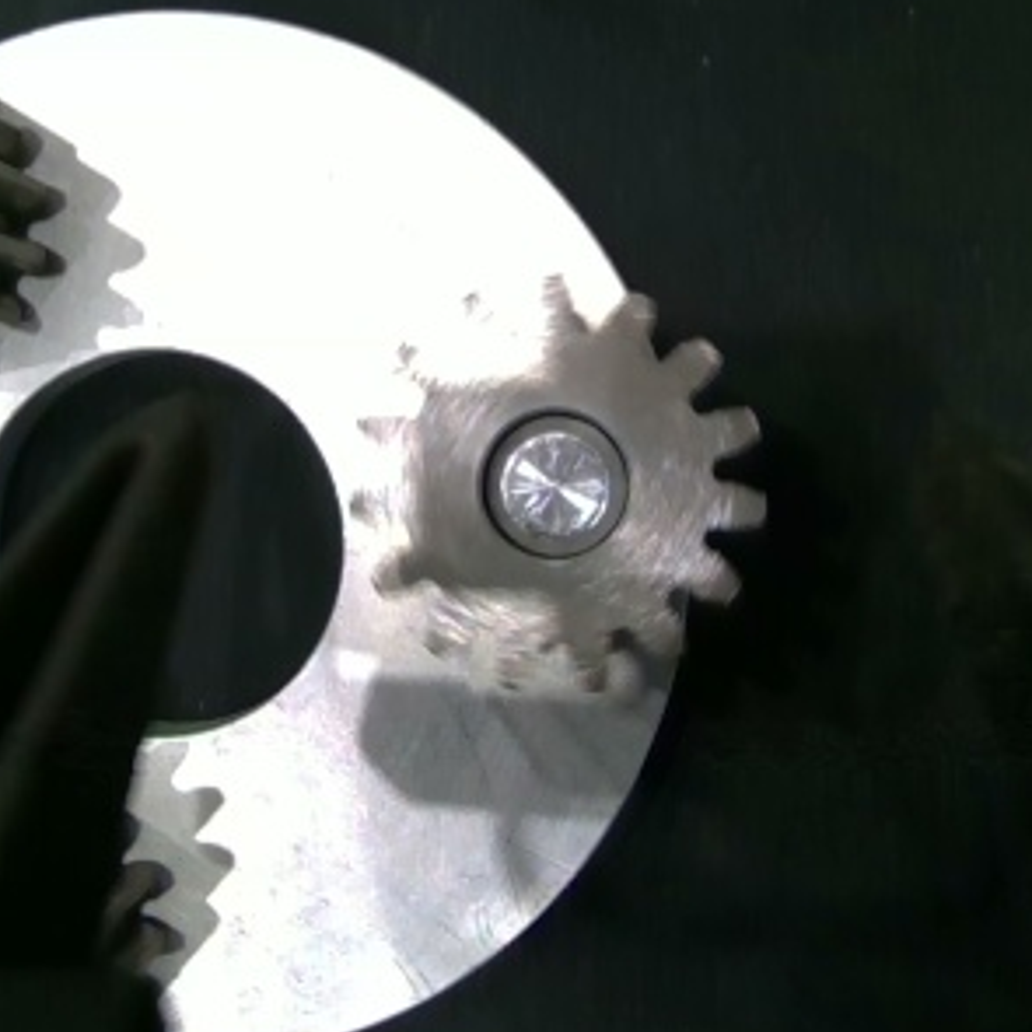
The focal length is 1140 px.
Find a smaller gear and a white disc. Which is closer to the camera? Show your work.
Smaller gear: pixel (554, 498), depth ≈ 12.5 cm
White disc: pixel (320, 201), depth ≈ 15.4 cm
Comparison: 12.5 < 15.4
Answer: smaller gear
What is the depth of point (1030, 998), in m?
0.153
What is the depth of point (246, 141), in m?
0.155
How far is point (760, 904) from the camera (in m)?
0.155
